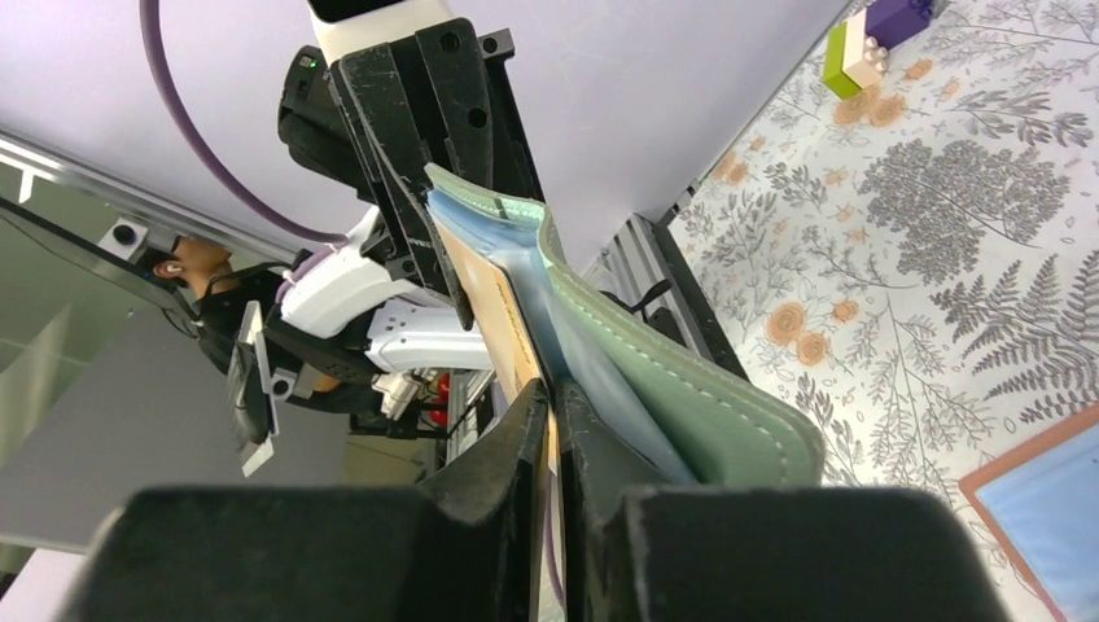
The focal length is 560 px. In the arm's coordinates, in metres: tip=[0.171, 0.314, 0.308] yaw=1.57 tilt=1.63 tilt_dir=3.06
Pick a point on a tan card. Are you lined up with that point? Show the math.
Tan card: pixel (497, 305)
Where the gripper would land, going straight down: (1080, 605)
Error right in the image ≈ 0.007 m (measured parallel to the ground, though from here the point appears left of the landing spot)
Error up in the image ≈ 0.013 m
Image right, in the arm's axes = (cos(yaw), sin(yaw)) = (cos(1.57), sin(1.57)) = (0.001, 1.000)
Image up, in the arm's axes = (-sin(yaw), cos(yaw)) = (-1.000, 0.001)
Move = error right × image right + error up × image up = 0.007 × (0.001, 1.000) + 0.013 × (-1.000, 0.001) = (-0.013, 0.007) m
Goal = tip + move = (0.171, 0.314) + (-0.013, 0.007) = (0.158, 0.321) m
Length of the move = √((-0.013)² + 0.007²) = 0.015 m
Lined up (within 0.02 m)? 0.015 < 0.02, so yes
